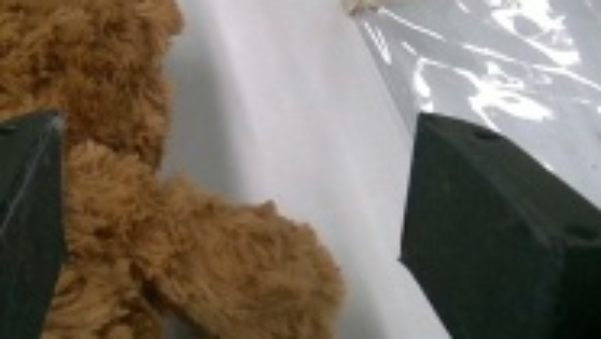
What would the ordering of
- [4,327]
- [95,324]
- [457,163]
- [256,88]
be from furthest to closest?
[256,88]
[95,324]
[457,163]
[4,327]

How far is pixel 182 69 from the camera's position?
330 millimetres

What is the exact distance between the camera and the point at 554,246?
76 mm

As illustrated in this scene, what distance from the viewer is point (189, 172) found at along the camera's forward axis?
30.8 centimetres

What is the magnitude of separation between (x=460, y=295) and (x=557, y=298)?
19mm

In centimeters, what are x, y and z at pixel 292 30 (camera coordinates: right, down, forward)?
(-0.5, -6.7, 33.9)

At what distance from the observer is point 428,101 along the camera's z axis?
1.057 feet

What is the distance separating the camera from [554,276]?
76 mm

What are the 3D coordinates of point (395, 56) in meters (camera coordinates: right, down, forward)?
(0.042, -0.052, 0.332)

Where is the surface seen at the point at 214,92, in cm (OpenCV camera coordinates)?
(-4.0, -3.6, 32.5)

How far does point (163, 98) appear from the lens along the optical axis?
24.4 cm

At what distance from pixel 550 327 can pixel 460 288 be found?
1.8 centimetres

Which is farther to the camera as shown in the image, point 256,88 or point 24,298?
point 256,88

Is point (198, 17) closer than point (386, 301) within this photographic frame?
No

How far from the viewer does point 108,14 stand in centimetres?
23.0

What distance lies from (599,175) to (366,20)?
4.62 inches

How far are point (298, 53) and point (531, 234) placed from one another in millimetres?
263

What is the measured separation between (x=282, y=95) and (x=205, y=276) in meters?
0.141

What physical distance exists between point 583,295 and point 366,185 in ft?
0.748

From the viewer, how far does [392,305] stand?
28.5cm

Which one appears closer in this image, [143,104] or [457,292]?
[457,292]

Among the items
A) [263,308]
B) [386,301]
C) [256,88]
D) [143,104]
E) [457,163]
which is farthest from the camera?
[256,88]

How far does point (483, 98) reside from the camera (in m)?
0.322
